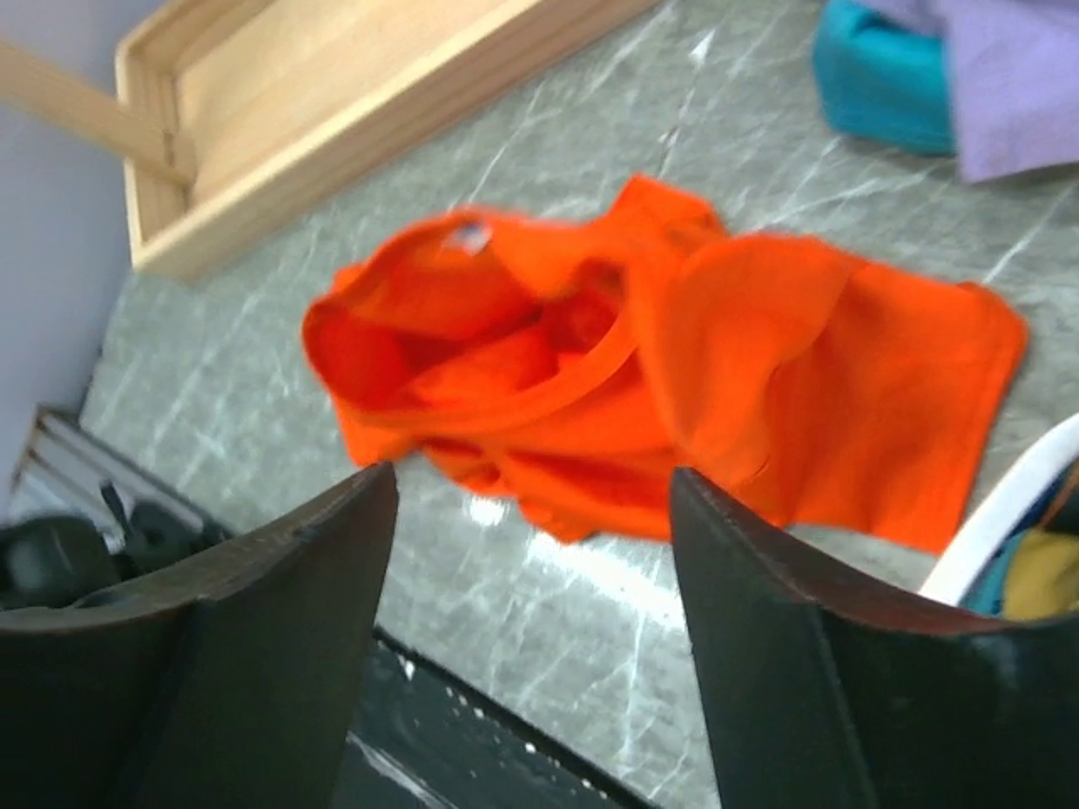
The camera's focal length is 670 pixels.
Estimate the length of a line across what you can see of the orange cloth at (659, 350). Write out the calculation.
Real span ≈ 19.2 cm
Edges: (601, 530), (706, 205)
Apparent span = √((706 - 601)² + (530 - 205)²) = 342 px
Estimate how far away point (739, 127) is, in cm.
38.4
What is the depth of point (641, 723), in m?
0.362
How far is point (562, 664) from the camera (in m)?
0.387
